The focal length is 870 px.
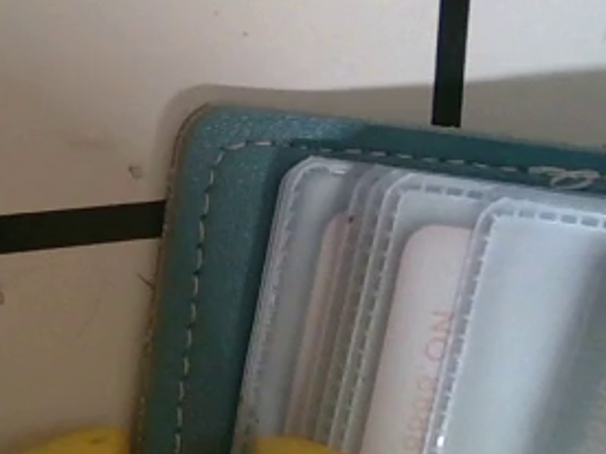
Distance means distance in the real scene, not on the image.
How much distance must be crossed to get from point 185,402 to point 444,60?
0.047 m

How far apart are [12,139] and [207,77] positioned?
0.067ft

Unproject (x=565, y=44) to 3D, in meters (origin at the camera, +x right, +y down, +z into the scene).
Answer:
(0.030, -0.022, 0.105)

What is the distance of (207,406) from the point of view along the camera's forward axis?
9.2 centimetres

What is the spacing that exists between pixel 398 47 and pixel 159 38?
2.7cm

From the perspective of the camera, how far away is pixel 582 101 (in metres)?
0.109

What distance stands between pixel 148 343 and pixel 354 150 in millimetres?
29

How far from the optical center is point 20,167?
0.264 ft

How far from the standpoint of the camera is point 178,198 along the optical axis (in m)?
0.086

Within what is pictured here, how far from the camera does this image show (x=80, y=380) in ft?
0.296

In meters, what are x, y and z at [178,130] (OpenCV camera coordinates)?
(-0.013, -0.010, 0.087)

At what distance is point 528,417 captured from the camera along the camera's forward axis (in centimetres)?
9.9

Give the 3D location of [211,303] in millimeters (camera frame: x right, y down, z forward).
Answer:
(-9, 8, 89)

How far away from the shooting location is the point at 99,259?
0.087 m

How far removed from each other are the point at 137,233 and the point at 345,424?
3.0 centimetres

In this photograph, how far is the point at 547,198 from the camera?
0.303ft

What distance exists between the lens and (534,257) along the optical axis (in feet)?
0.305

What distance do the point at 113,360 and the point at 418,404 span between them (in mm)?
32
